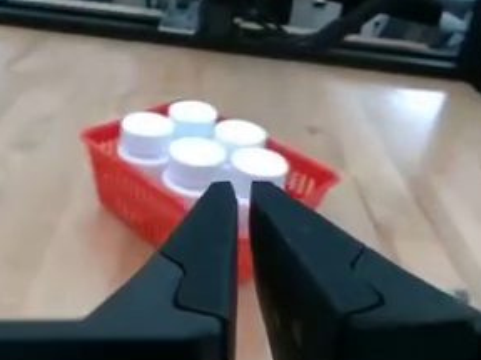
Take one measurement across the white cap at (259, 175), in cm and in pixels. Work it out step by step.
Actual size ≈ 3.5 cm
Edge pixels: (231, 175), (286, 175)
Size in the image = 286 - 231 = 55 px
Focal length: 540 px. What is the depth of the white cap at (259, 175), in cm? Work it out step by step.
Distance from the camera = focal length · actual size / size in the image = 540 · 3.5 / 55 = 34.4 cm
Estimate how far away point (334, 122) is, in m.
0.580
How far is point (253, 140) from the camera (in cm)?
37.4
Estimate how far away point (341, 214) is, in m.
0.428
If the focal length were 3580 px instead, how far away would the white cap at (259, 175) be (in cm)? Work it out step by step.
Distance from the camera = focal length · actual size / size in the image = 3580 · 3.5 / 55 = 227.8 cm
